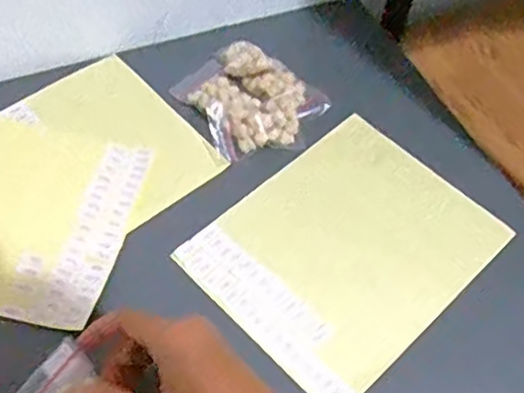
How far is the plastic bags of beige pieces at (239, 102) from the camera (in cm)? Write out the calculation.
Opposite edges: (215, 52), (296, 149)
Physical size ≈ 10.5 cm
Size in the image = √((296 - 215)² + (149 - 52)²) = 126 px
Focal length ≈ 620 px
Distance = focal length · physical size / size in the image = 620 · 10.5 / 126 = 51.7 cm
